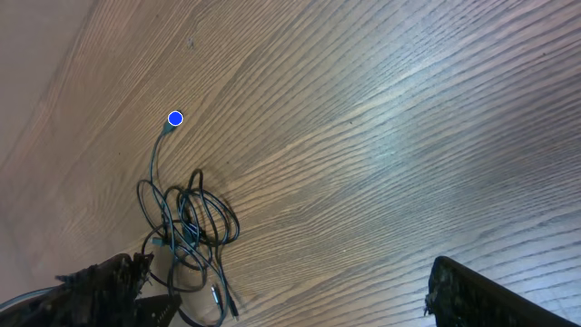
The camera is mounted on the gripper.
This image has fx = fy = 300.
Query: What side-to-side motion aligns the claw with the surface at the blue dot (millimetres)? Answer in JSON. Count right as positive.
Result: {"right_mm": -170}
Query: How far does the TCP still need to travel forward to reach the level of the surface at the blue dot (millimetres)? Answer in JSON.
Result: {"value_mm": 354}
